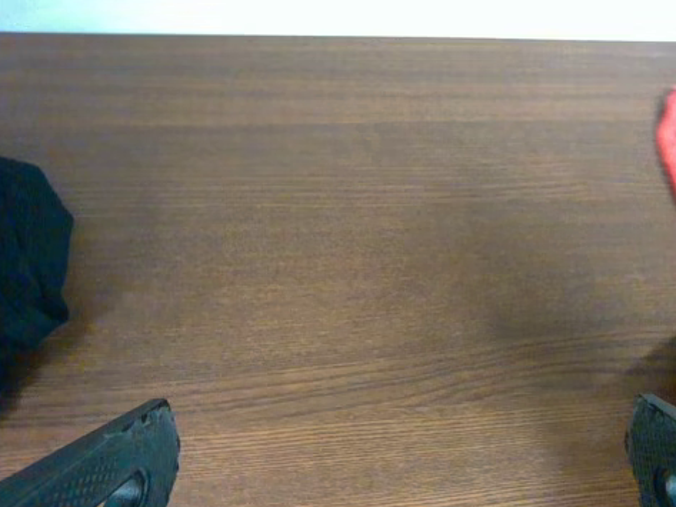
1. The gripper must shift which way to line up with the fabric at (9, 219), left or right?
left
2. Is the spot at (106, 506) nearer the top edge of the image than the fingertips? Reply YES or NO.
NO
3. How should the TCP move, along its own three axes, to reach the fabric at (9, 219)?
26.1 centimetres left, 3.7 centimetres down, 21.0 centimetres forward
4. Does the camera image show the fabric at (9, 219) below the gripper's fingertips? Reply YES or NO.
NO
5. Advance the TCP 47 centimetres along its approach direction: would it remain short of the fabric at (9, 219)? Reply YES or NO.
NO
